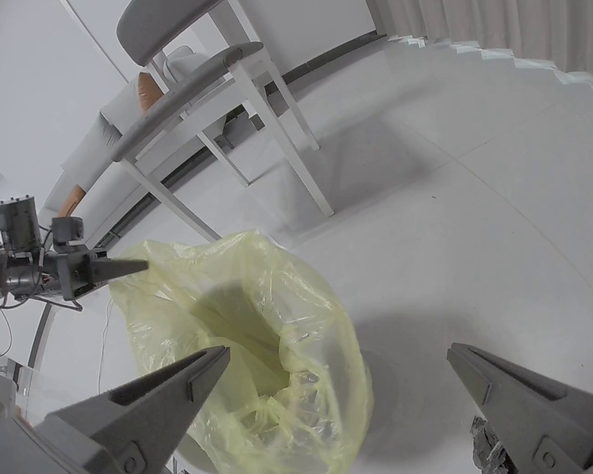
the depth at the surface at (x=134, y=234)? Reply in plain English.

The camera is separated from the surface at (x=134, y=234) by 153.5cm.

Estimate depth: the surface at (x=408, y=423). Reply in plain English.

The camera sees the surface at (x=408, y=423) at a depth of 27.5cm.

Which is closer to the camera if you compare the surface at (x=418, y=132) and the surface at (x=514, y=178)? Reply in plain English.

Checking the surface at (x=418, y=132) against the surface at (x=514, y=178), the one with less depth is the surface at (x=514, y=178).

